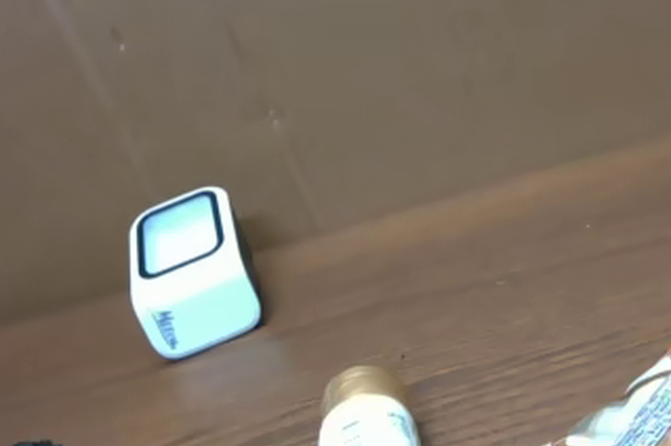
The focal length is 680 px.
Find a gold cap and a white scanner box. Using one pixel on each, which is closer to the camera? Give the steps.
Gold cap: pixel (364, 379), depth: about 35.4 cm
White scanner box: pixel (192, 282), depth: about 52.2 cm
Compare the depths: 35.4 < 52.2
Answer: gold cap
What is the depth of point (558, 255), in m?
0.482
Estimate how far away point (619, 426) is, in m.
0.295
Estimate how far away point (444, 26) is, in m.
0.569
